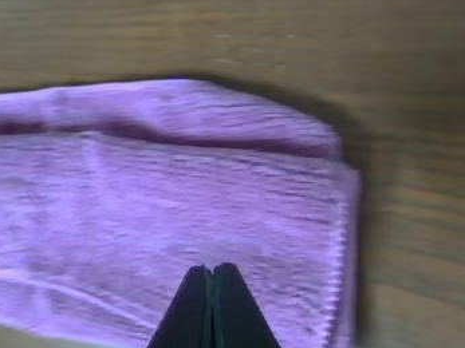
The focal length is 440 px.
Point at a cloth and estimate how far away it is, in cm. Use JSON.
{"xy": [91, 209], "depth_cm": 19.7}
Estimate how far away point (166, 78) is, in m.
0.22
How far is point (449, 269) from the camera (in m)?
0.16
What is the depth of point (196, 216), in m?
0.18
